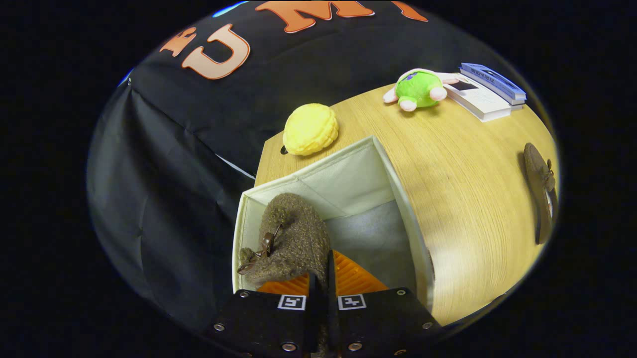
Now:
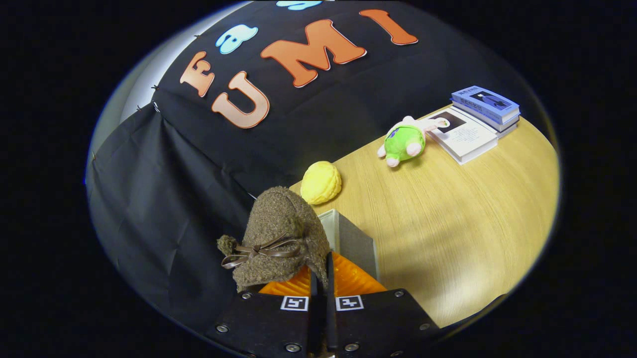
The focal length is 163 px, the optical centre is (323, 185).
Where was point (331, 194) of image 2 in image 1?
[327, 140]
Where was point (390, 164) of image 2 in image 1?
[406, 108]
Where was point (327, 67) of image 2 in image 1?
[328, 18]
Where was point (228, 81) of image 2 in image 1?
[208, 36]
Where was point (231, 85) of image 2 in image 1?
[210, 38]
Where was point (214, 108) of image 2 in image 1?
[184, 64]
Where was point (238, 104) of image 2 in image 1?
[213, 55]
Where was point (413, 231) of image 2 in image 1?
[452, 188]
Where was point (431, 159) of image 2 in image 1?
[449, 111]
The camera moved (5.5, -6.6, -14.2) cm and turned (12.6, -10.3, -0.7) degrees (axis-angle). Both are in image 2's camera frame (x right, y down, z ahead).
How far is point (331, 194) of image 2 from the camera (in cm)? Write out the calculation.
Match in image 1: (327, 140)
Lens distortion: too large to triangulate
Depth by eye ≈ 53.4 cm
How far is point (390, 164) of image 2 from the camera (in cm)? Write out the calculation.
Match in image 1: (406, 108)
Lens distortion: too large to triangulate
Depth by eye ≈ 44.6 cm
